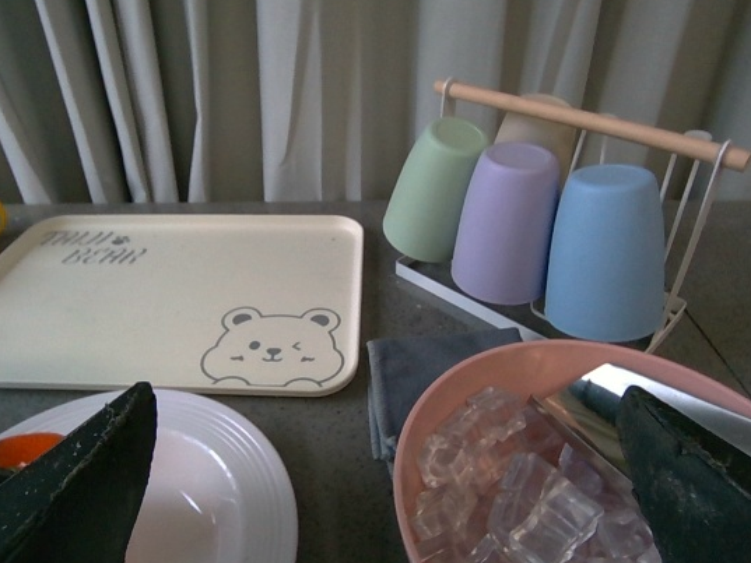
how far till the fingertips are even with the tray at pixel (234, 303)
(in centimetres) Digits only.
36

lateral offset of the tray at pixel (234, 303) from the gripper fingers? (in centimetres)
left by 11

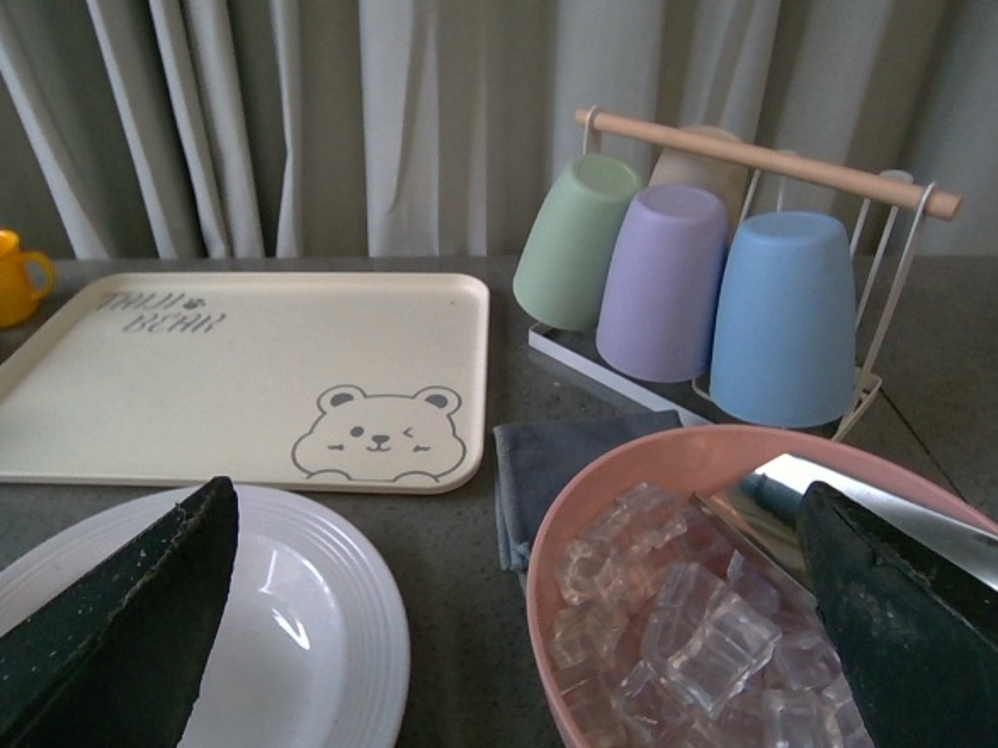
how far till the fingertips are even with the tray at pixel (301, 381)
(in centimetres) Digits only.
36

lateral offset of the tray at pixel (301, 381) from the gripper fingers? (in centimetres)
left by 13

